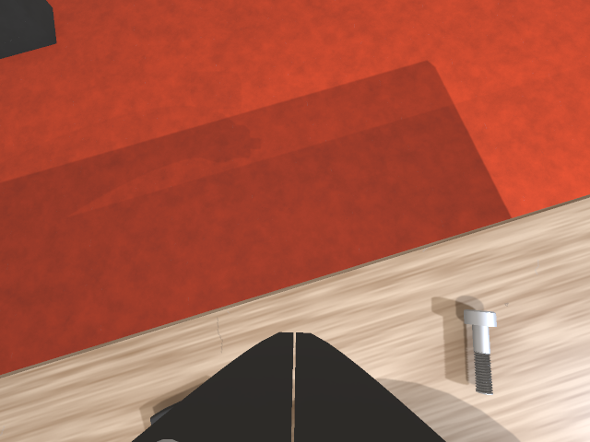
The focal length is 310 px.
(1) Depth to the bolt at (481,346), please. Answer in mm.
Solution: 161 mm
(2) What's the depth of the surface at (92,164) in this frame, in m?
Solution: 1.087 m
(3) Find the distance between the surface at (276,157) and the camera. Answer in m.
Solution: 1.061 m
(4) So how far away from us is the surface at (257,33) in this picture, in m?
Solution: 1.200 m
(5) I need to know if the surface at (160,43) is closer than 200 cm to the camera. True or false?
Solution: true
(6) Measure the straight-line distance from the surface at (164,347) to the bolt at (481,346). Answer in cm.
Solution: 17.3 cm
